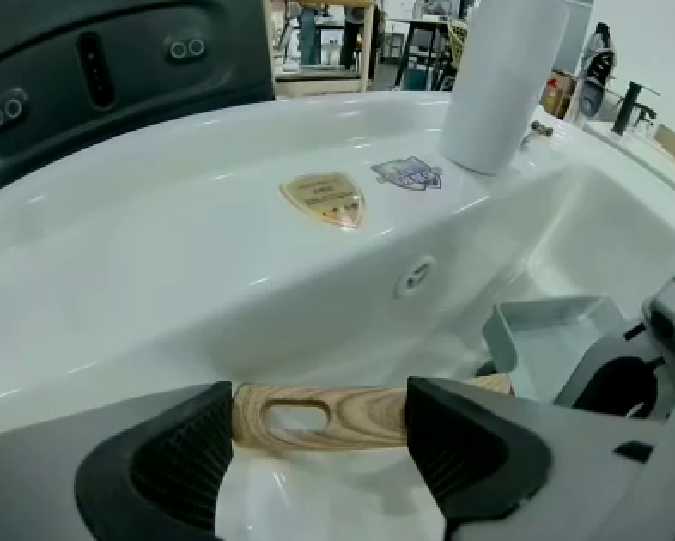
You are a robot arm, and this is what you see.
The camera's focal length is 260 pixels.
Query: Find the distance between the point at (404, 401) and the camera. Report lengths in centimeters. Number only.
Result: 10.8
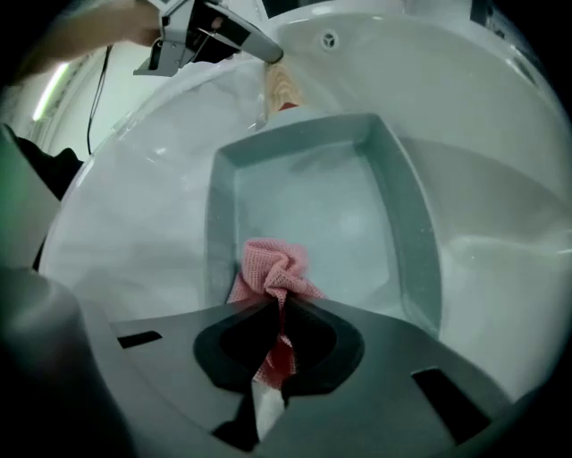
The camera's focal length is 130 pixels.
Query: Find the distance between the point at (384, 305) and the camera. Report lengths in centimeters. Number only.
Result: 8.7
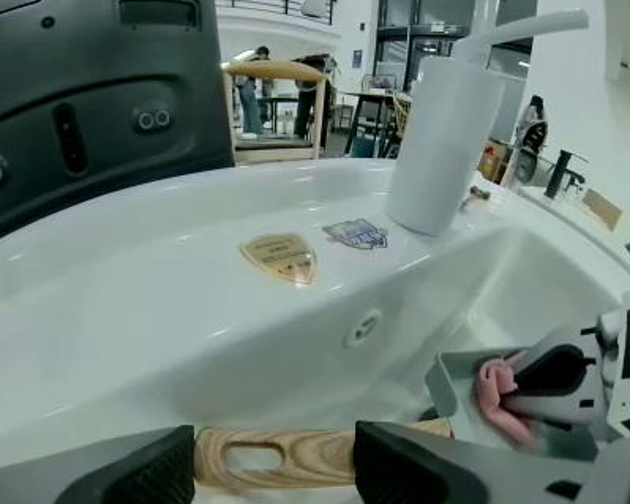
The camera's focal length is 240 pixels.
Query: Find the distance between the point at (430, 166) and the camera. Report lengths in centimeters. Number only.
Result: 15.5
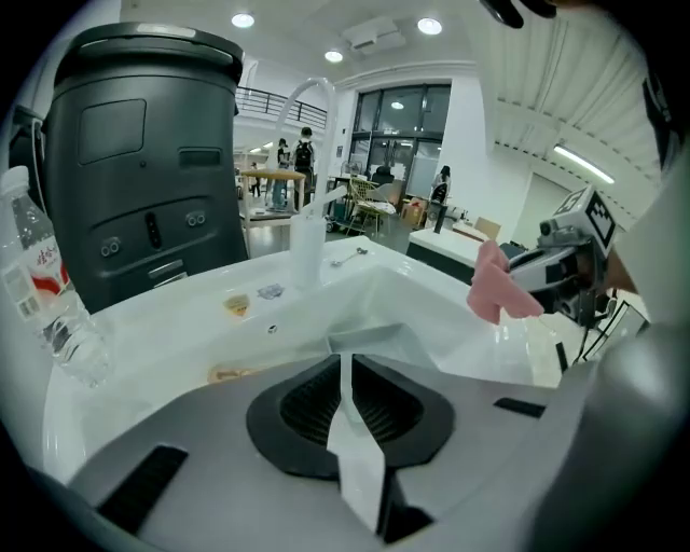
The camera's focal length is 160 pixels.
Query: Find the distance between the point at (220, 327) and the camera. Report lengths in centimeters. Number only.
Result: 17.4
